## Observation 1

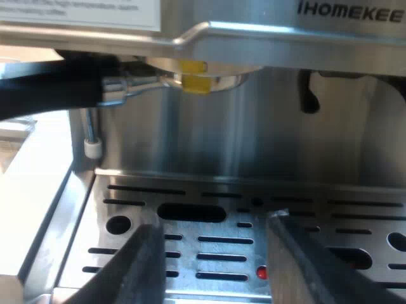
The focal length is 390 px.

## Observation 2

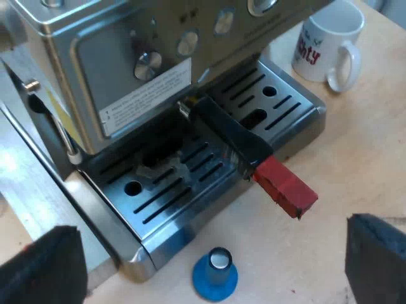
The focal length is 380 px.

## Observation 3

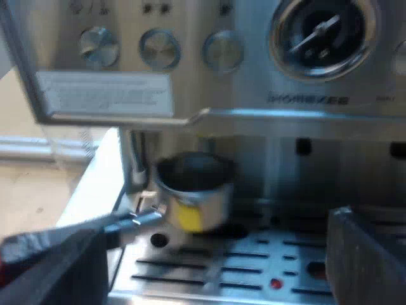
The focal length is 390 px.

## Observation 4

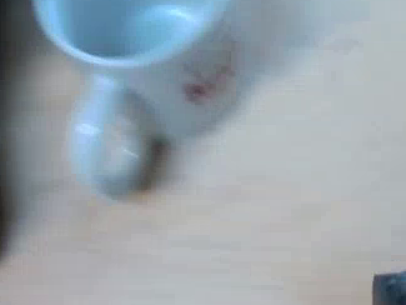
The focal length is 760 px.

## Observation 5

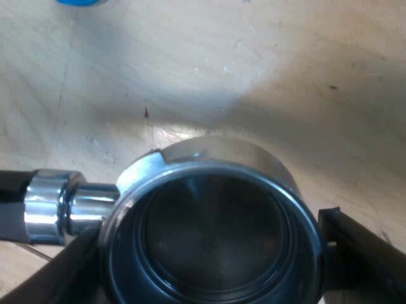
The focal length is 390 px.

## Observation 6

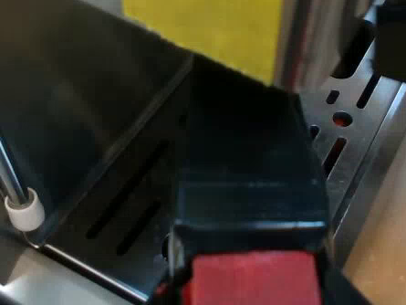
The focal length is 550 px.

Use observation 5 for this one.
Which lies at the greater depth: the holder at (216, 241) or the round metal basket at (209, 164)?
The holder
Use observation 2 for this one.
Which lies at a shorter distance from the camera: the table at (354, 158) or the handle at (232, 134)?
The handle
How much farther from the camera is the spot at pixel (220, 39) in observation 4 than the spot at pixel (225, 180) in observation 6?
0.237 m
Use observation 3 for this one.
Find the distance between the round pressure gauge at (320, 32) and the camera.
0.174 m
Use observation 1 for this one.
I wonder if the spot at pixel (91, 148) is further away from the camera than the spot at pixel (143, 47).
Yes
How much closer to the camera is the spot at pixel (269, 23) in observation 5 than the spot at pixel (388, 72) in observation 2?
0.427 m
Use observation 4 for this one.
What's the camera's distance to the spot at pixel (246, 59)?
0.390 m
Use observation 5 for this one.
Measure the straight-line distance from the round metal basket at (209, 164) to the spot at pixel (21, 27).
0.194 m
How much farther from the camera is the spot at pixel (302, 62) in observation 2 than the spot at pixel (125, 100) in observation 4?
0.260 m
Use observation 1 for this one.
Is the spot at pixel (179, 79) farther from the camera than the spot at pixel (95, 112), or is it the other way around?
The spot at pixel (95, 112)
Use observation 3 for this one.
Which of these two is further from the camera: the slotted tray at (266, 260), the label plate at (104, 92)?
The slotted tray
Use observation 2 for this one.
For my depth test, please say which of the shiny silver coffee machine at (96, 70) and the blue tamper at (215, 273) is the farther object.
The blue tamper
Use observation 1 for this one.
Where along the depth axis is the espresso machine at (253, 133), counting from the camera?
0.317 m
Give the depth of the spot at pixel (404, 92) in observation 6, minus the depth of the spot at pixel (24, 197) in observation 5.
0.195 m
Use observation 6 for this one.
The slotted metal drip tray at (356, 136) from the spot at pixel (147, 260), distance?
0.131 m
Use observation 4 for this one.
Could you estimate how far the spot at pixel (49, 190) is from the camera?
0.394 m
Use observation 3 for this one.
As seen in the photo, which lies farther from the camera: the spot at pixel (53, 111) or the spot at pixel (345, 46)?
The spot at pixel (53, 111)
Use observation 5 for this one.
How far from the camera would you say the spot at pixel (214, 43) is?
0.206 m
